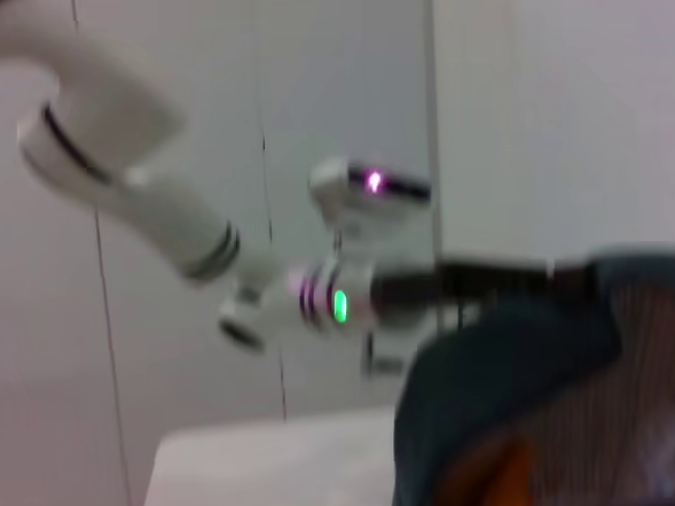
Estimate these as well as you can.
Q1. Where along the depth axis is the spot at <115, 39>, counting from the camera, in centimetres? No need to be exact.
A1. 127 cm

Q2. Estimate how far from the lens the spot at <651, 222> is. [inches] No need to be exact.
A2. 29 in

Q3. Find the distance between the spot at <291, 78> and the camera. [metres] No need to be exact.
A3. 1.29 m

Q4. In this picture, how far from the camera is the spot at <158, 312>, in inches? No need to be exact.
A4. 54 in

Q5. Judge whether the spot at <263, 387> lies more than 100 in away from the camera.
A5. Nope

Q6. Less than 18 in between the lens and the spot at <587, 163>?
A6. Nope

